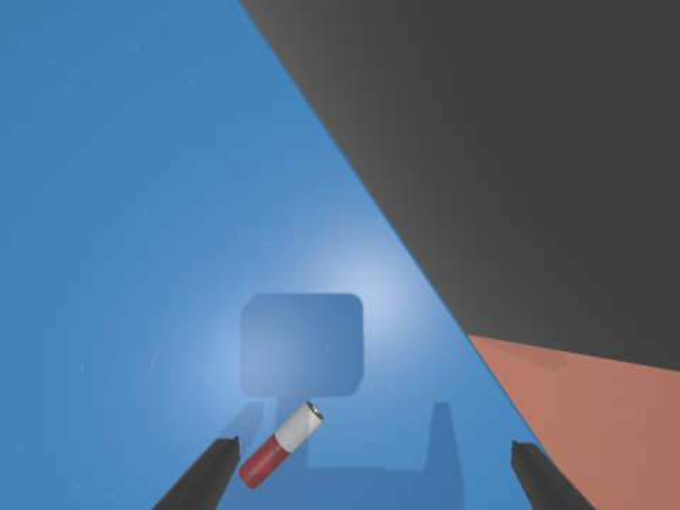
**Question:** Could you estimate how far the spot at pixel [639, 252] is from the camera (cm)? Digits only.
**Answer:** 32.5

**Question:** Check which of the battery seen at [281, 445] and the spot at pixel [505, 255] is farther from the camera.
**Answer:** spot at pixel [505, 255]

**Question:** From the spot at pixel [675, 72], how far is the spot at pixel [285, 507] (cm)? Digits only.
**Answer:** 32.7

**Question:** What's the depth to the spot at pixel [26, 281] (cm)? Digits only.
**Answer:** 24.9

**Question:** please estimate depth for the spot at pixel [465, 58]
Report lengths in cm. Digits only.
**Answer:** 38.9

